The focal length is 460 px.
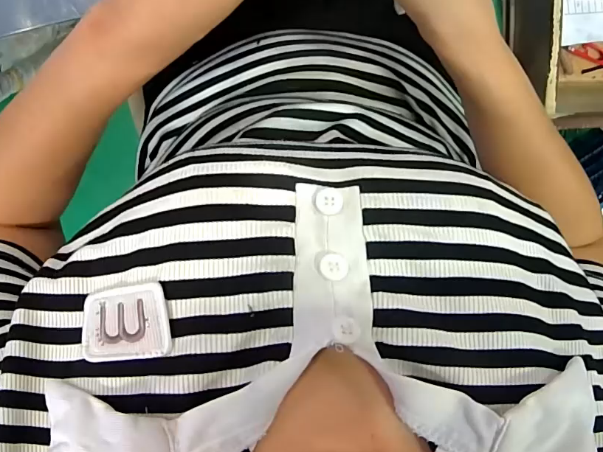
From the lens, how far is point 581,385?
155 millimetres

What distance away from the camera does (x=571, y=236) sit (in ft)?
0.907

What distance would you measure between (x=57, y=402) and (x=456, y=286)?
17.0 centimetres

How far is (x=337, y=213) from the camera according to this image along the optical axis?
192mm

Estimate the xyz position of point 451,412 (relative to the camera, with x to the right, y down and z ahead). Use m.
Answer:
(0.057, 0.073, 0.158)

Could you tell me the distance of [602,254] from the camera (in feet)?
0.927

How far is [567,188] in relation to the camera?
26.7cm

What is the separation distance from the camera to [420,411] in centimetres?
16.3

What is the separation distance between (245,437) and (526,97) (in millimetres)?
231

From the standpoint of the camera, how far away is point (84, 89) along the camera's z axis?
0.206 m

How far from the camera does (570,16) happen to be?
14.42 inches

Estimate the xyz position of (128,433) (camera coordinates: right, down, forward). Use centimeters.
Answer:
(-6.0, 7.7, 14.3)

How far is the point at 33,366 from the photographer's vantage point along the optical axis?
16.7 centimetres

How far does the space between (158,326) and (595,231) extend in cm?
29.6

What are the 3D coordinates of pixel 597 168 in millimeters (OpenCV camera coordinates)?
(785, -119, 1012)
